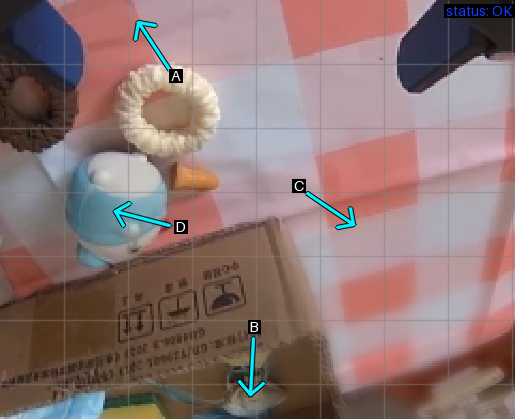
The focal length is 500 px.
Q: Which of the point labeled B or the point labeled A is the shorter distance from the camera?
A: point labeled A
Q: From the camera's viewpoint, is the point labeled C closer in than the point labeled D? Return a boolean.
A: false
